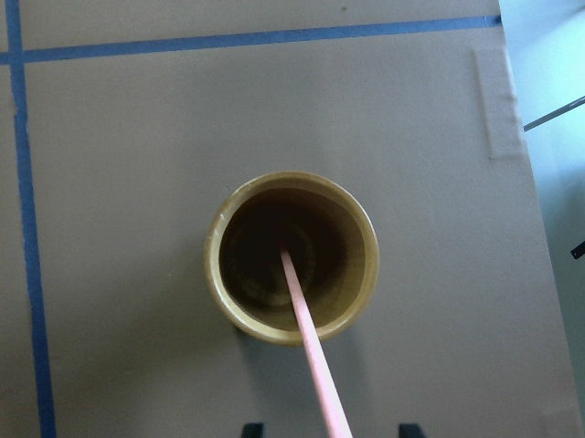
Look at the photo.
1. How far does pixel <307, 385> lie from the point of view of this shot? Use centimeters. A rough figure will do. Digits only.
32
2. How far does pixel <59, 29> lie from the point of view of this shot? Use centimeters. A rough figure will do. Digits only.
33
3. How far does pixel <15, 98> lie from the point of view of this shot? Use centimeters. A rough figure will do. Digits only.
32
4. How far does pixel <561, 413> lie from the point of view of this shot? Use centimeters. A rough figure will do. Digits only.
34
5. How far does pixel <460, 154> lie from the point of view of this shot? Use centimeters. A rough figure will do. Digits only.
36
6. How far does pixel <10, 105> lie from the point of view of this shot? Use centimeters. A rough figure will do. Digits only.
31
